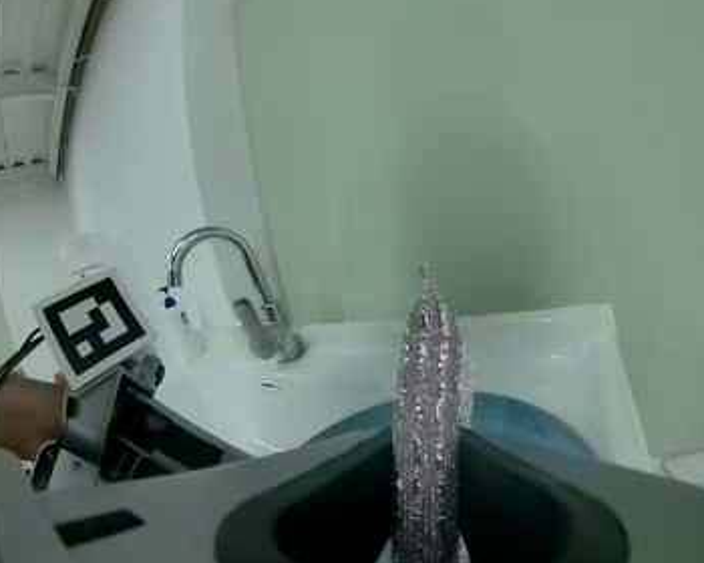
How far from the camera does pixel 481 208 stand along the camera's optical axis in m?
0.468

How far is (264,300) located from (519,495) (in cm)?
51.7

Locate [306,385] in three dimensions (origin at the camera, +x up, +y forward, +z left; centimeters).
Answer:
(-16.4, 48.1, 7.5)

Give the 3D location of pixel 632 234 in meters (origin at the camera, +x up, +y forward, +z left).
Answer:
(0.073, 0.325, -0.411)

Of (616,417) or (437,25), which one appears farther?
(437,25)

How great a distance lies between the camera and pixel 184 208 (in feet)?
2.509

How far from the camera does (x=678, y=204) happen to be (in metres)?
0.269

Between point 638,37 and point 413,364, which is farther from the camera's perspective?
point 638,37

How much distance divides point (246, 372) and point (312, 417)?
201 millimetres

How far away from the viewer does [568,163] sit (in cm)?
36.2

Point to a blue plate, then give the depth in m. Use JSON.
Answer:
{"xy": [521, 417], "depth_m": 0.214}

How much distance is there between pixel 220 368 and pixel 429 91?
691 millimetres

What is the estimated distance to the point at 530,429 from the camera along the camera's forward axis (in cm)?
19.6

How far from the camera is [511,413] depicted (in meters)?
0.224

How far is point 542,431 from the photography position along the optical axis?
0.625 ft

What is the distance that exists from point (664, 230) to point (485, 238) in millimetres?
292

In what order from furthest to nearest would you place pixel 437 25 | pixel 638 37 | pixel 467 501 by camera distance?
pixel 437 25 > pixel 638 37 > pixel 467 501

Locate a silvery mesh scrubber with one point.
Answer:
(429, 445)

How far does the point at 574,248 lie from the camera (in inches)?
15.29
